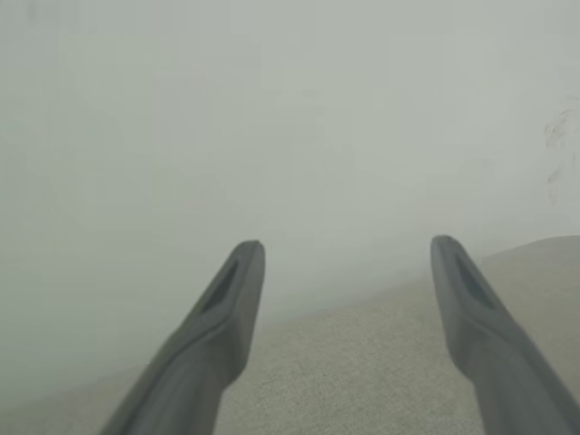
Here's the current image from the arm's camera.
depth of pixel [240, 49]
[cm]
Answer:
43.7
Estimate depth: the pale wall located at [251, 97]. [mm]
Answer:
456
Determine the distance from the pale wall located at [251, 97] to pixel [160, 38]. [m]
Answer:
0.098
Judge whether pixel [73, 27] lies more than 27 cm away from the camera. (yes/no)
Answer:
yes
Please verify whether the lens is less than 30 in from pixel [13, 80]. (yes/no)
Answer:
yes
